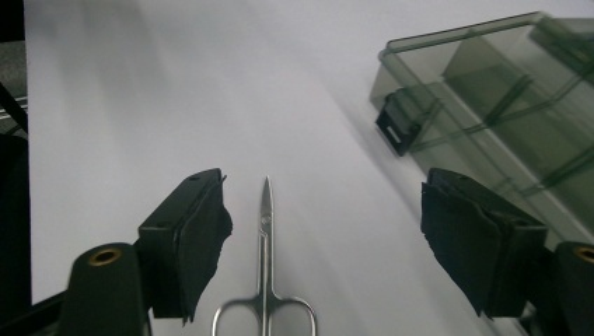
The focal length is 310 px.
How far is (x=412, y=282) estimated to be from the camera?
140mm

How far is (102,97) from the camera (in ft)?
0.596

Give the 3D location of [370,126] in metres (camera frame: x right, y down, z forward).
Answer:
(0.046, -0.026, 0.190)

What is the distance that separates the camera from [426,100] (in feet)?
0.491

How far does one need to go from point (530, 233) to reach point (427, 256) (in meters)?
0.092

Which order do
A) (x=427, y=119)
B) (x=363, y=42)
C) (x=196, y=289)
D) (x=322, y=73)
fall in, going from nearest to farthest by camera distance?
(x=196, y=289) < (x=427, y=119) < (x=322, y=73) < (x=363, y=42)

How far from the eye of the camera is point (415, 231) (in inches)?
6.03

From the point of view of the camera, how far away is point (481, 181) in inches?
5.36

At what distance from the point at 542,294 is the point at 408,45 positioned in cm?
15.0

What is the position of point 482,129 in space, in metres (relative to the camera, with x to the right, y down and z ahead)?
(0.119, -0.025, 0.194)

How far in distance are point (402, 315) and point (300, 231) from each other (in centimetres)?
5.8

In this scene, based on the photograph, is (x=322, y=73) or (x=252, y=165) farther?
(x=322, y=73)

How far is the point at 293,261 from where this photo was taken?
5.50 inches

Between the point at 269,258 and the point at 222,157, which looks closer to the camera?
the point at 269,258

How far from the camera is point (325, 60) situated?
221 mm

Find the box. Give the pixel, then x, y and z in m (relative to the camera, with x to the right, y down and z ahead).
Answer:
[505, 90], at (0.122, -0.046, 0.177)

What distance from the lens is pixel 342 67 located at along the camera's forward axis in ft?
0.717

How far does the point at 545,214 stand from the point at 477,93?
0.271 feet
